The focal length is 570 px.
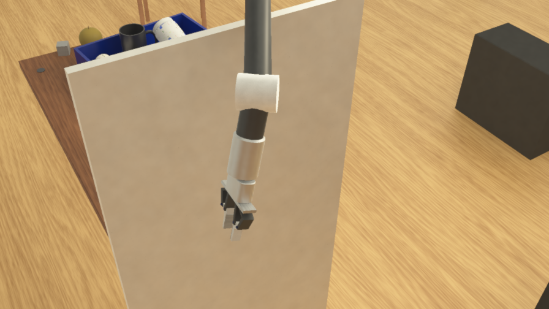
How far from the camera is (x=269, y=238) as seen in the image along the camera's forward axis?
1.443 metres

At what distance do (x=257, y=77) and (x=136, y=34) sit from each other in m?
1.009

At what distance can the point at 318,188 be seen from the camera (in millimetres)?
1434

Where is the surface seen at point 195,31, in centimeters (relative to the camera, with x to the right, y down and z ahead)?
(-25.7, -39.8, 183.7)

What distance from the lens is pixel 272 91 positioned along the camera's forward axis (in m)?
0.848

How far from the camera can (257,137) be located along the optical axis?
2.909 feet

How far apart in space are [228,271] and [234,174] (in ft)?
1.926

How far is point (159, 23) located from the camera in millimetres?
1694

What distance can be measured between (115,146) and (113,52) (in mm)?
836

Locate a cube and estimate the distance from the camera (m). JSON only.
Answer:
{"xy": [63, 48], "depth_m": 1.779}

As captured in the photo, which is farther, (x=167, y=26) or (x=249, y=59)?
(x=167, y=26)

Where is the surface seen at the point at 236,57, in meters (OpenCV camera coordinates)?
(-0.071, -0.180, 1.054)

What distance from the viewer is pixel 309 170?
1373mm

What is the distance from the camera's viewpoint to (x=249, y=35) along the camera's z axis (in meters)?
0.919

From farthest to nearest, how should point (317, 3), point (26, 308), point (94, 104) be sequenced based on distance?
point (26, 308), point (317, 3), point (94, 104)

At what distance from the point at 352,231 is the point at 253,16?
1682 mm

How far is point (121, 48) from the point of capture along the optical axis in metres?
1.780

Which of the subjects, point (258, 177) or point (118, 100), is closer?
point (118, 100)
